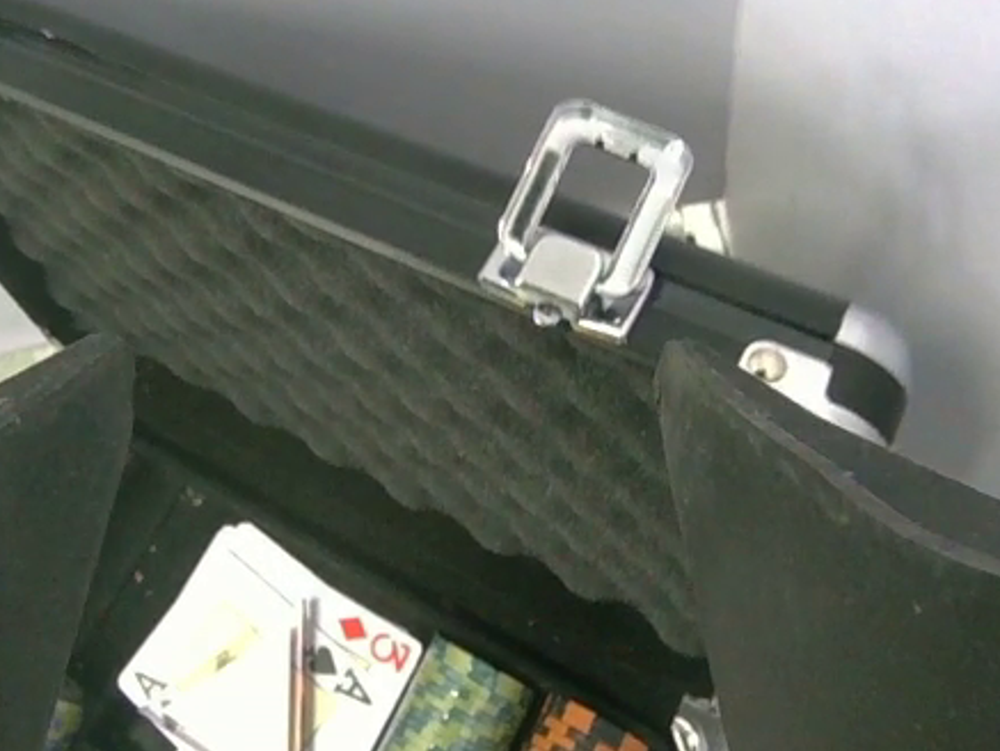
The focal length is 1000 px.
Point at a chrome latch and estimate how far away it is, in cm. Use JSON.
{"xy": [582, 282], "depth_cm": 17.0}
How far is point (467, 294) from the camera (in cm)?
18.3
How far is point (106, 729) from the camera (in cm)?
36.8
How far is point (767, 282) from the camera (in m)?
0.174
